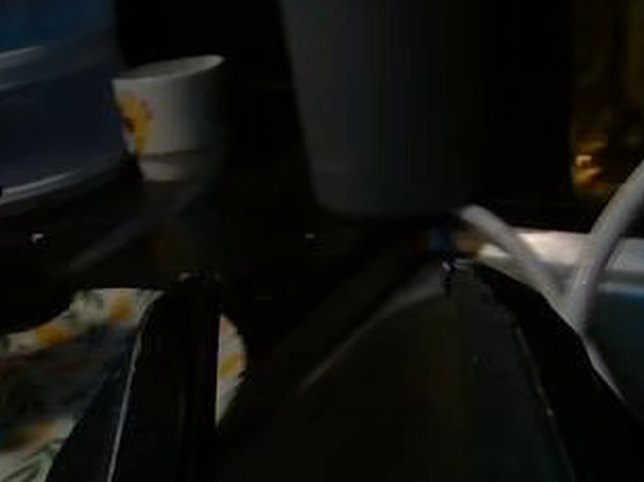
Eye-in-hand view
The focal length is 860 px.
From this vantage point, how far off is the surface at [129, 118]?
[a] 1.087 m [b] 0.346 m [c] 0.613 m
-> c
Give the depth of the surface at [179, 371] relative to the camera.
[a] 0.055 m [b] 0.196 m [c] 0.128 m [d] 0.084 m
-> d
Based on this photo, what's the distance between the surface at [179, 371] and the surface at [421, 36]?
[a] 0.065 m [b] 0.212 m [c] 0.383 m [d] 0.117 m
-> c
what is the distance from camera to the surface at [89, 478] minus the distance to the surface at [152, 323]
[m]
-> -0.022 m
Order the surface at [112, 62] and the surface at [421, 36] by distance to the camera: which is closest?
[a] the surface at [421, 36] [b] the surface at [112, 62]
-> a
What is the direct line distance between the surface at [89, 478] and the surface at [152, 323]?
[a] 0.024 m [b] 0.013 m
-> a
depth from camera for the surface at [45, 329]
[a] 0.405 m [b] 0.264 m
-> a
